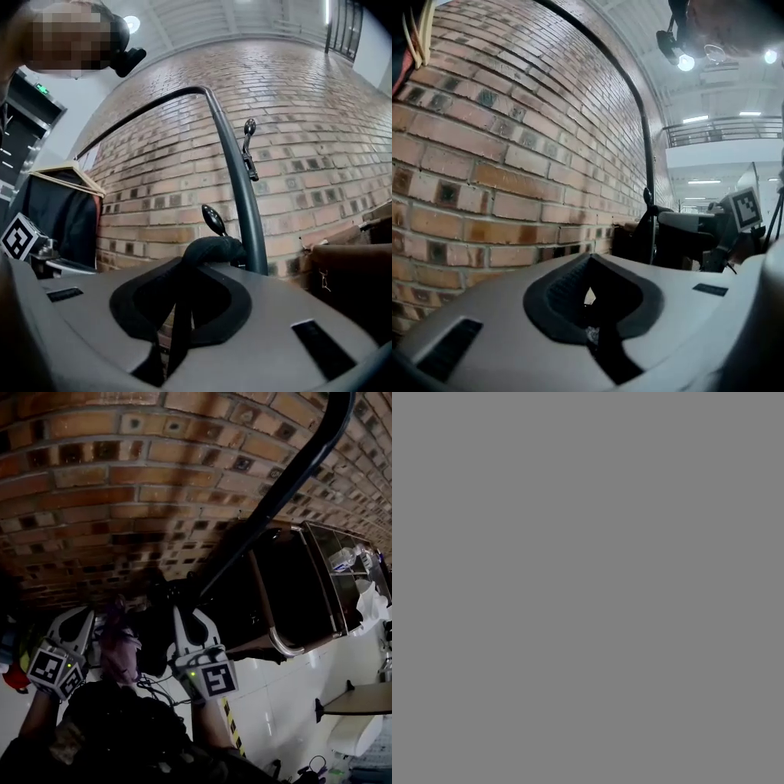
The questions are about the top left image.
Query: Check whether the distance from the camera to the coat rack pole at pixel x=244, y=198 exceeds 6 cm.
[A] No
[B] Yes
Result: [B]
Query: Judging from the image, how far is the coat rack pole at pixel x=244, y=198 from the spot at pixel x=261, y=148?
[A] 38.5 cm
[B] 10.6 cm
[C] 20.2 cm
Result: [A]
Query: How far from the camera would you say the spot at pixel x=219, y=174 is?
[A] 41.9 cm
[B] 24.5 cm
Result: [A]
